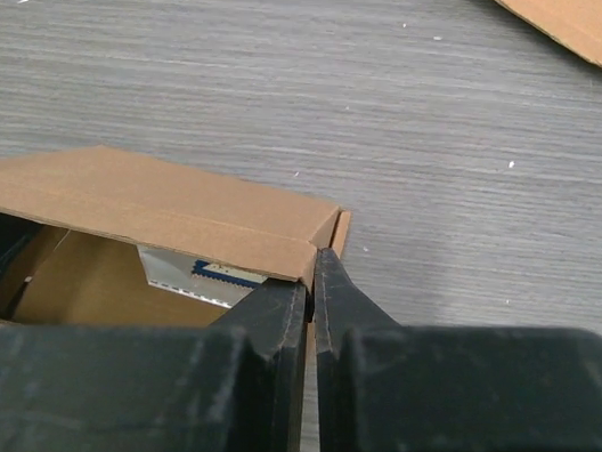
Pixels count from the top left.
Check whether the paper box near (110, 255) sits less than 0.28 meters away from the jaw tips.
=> yes
